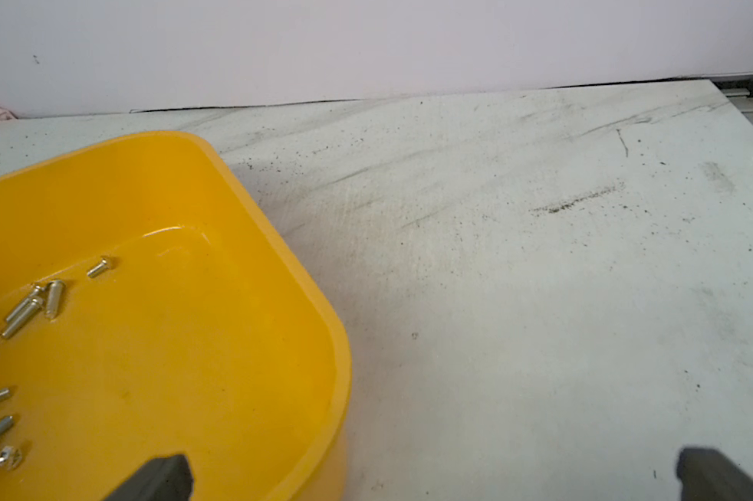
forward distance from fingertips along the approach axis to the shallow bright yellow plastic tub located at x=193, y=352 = 0.14 metres
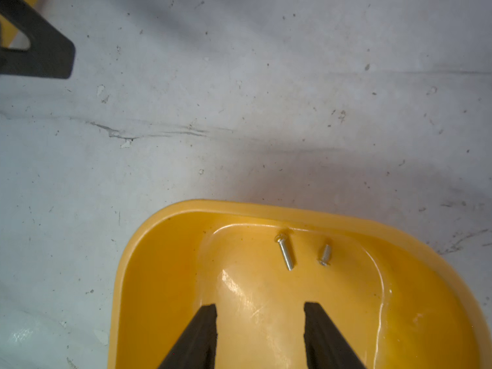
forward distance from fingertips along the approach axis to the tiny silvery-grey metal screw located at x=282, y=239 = 0.06 metres
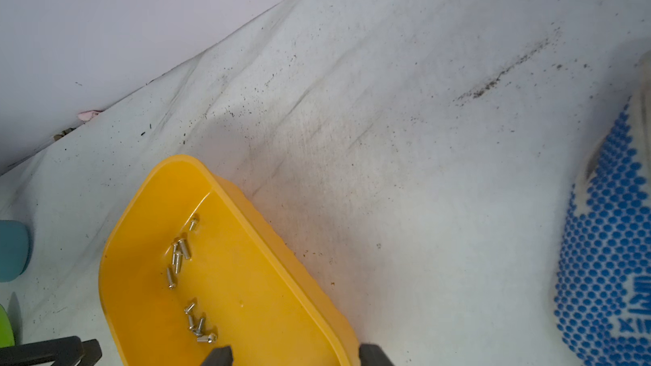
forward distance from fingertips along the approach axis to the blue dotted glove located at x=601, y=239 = 0.06 metres
